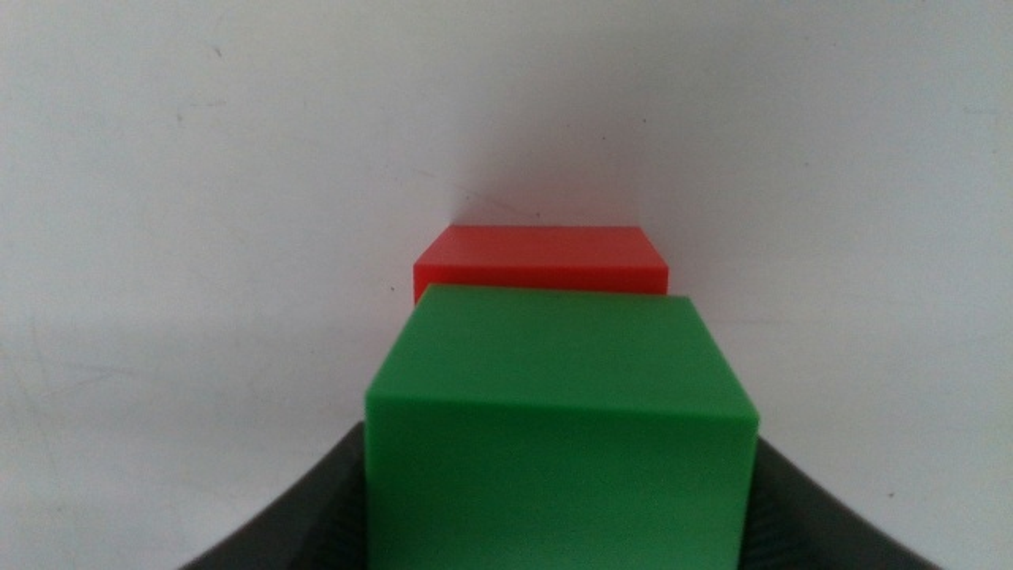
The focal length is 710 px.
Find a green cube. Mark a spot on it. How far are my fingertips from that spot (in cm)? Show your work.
Where the fingertips would meet: pixel (546, 474), depth ≈ 11.9 cm
Green cube: pixel (561, 428), depth ≈ 9.9 cm
Forward = object depth - fingertip depth = 9.9 - 11.9 = -2.0 cm
Right of the fingertips ≈ 0.1 cm
Down from the fingertips ≈ -1.2 cm
Straight-line distance = √(forward² + right² + down²) = √((-2.0)² + 0.1² + (-1.2)²) = 2.3 cm
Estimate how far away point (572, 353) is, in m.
0.117
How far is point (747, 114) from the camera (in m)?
0.175
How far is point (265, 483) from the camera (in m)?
0.206
